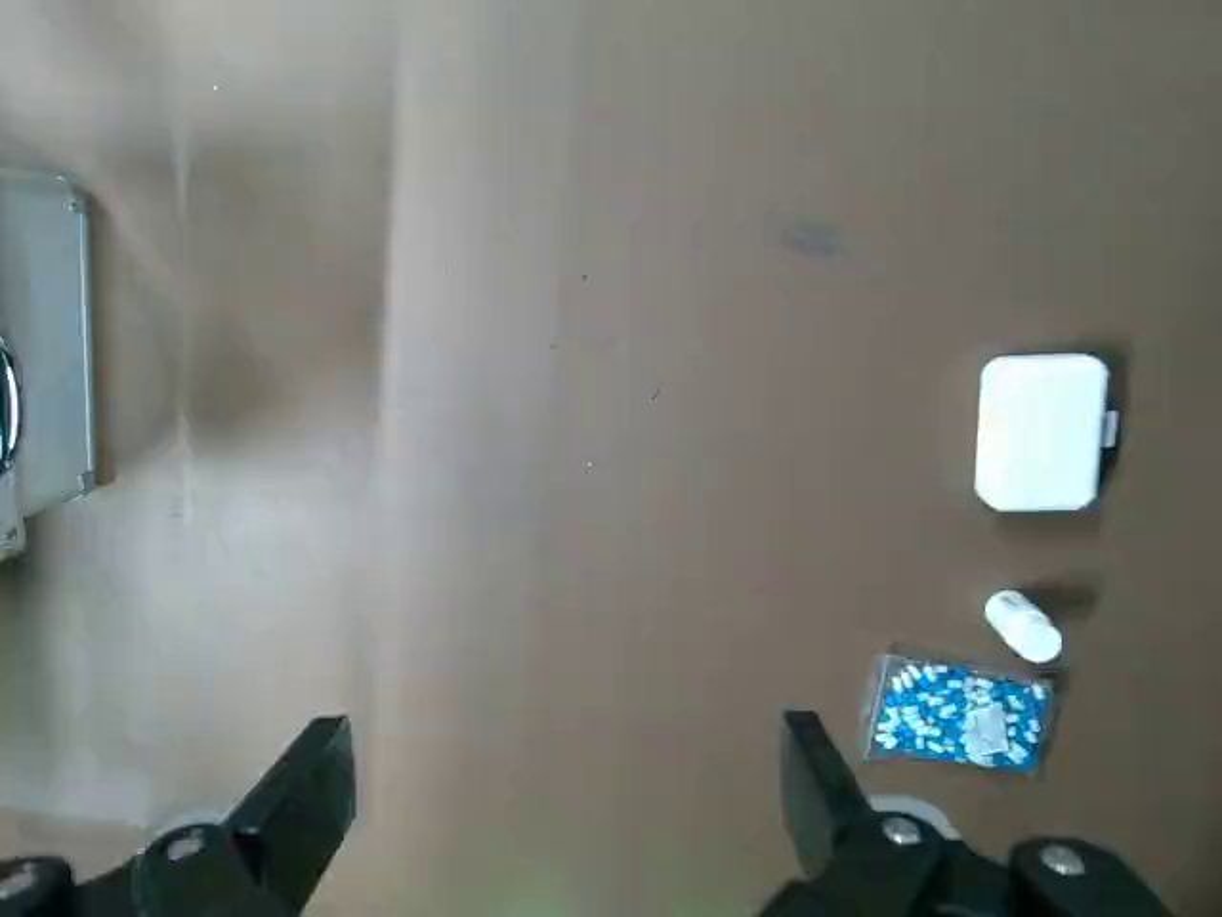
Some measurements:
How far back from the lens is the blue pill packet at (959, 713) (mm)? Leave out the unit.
586
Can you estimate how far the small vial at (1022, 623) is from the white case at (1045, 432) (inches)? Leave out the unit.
5.5
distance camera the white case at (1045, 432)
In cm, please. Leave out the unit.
50.7
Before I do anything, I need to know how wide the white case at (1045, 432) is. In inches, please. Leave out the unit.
4.0
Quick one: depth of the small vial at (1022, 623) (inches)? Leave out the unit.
21.1
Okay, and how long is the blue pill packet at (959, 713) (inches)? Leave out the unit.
5.7
